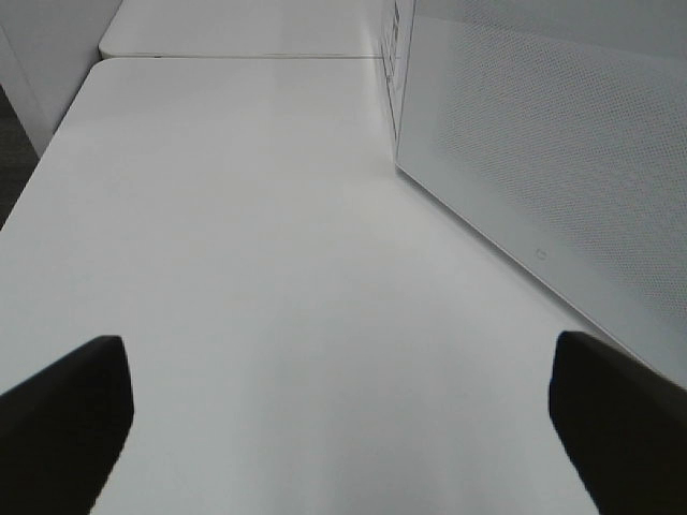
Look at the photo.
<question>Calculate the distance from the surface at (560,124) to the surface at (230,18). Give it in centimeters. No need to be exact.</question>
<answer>Around 55 centimeters</answer>
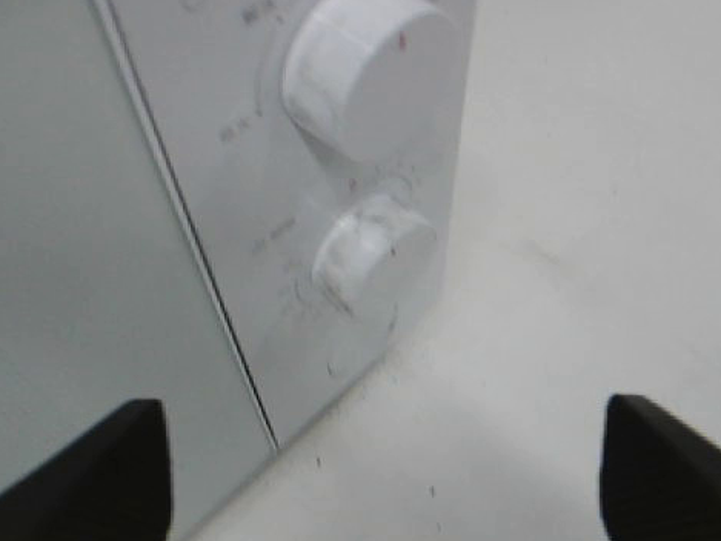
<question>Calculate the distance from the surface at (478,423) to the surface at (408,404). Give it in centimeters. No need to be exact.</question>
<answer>Around 3 centimeters</answer>
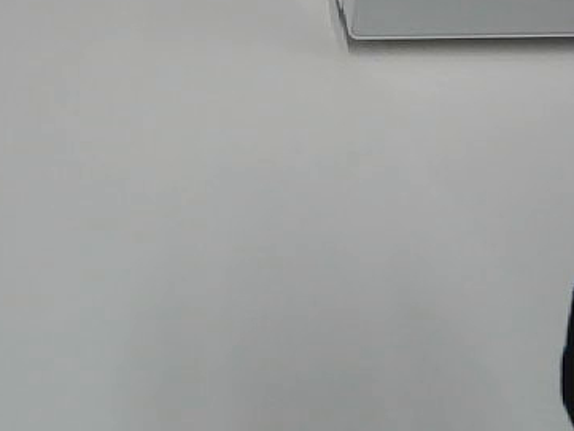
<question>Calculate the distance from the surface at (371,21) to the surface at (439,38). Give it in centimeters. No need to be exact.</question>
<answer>Around 6 centimeters</answer>
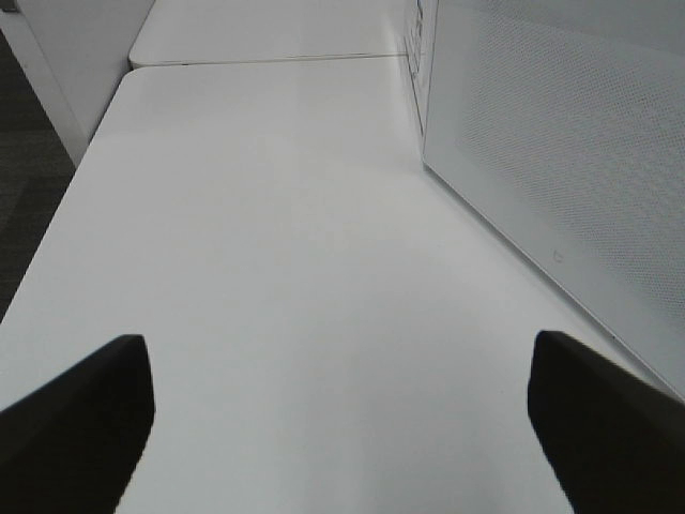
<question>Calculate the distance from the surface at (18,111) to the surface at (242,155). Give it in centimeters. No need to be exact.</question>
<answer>Around 158 centimeters</answer>
